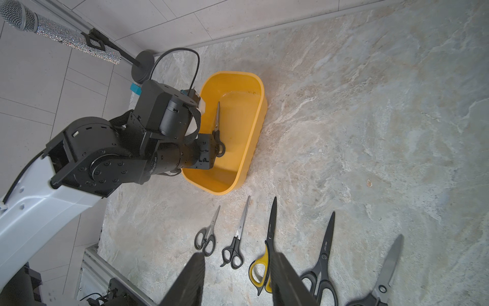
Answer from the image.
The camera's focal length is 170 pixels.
the slim black-handled steel scissors near (207,231) forward separation from the jaw tips along the gripper's pointing direction: 25.5 cm.
end effector tip to the blade near (328,235) distance: 28.3 cm.
the slim black-handled steel scissors near (207,231) lateral displacement from the fingertips: Left by 7.7 cm.
